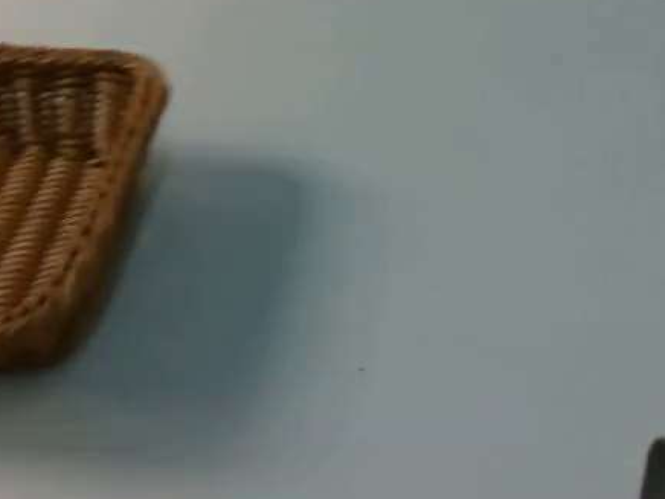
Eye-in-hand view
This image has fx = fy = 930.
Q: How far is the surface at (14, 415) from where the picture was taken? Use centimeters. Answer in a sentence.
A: The surface at (14, 415) has a depth from the camera of 45.6 cm.
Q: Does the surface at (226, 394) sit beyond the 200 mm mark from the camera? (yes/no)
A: Yes.
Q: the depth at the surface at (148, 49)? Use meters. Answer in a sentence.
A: From where the picture was taken, the surface at (148, 49) is about 0.647 m away.
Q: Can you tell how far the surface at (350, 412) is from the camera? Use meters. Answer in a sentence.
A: The surface at (350, 412) lies at roughly 0.443 m from the camera.
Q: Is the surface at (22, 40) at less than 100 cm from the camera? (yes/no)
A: Yes.
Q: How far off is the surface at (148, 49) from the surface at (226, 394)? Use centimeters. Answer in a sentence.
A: Going straight from the surface at (226, 394) to the surface at (148, 49) covers 29.4 cm.
